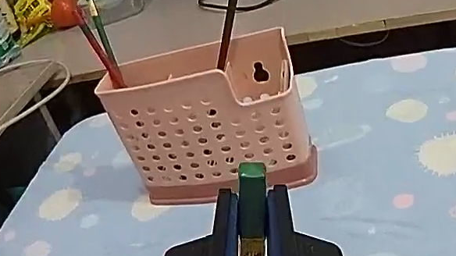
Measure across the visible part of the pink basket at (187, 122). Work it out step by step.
Physical size ≈ 18.4 cm
Edge pixels: (124, 145), (301, 102)
Size in the image = √((301 - 124)² + (145 - 102)²) = 182 px
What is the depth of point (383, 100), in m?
0.564
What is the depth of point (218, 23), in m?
0.835
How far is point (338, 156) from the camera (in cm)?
49.8
